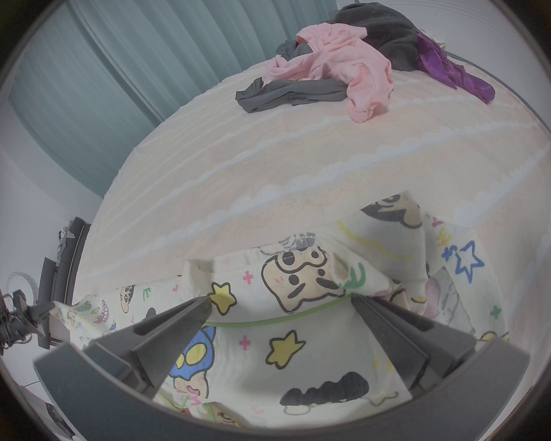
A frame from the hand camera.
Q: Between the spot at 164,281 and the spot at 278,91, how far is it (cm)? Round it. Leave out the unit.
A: 29
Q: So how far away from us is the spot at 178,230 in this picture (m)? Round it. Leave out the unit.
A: 0.15
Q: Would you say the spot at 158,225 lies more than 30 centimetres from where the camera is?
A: No.
